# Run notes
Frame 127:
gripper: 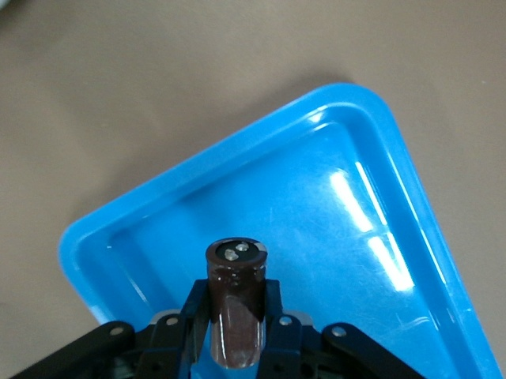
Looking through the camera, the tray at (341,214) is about 24 cm away.
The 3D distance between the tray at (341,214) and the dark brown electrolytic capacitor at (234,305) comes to 12 cm.
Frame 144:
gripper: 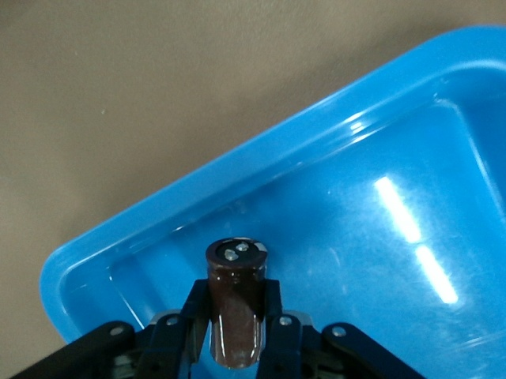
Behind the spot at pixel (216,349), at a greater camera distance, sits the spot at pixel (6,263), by 5 cm.
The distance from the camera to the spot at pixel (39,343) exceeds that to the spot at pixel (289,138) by 10 cm.
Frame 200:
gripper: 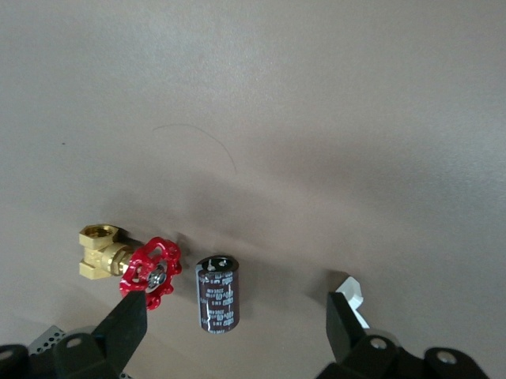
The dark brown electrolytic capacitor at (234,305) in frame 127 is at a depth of 15 cm.
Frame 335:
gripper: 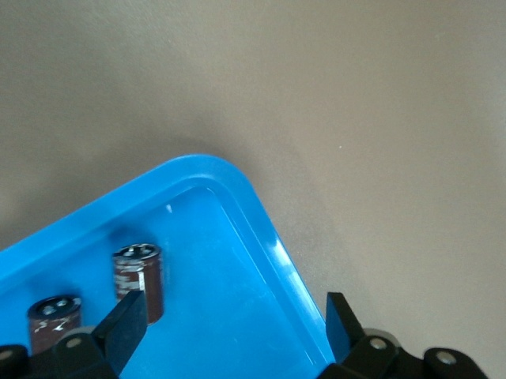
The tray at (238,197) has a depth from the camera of 18 cm.
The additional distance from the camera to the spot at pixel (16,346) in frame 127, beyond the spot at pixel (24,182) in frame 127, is 4 cm.
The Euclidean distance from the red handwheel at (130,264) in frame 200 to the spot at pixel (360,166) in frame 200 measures 16 cm.
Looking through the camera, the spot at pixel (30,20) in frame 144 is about 16 cm away.
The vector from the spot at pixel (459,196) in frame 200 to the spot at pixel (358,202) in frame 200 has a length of 6 cm.
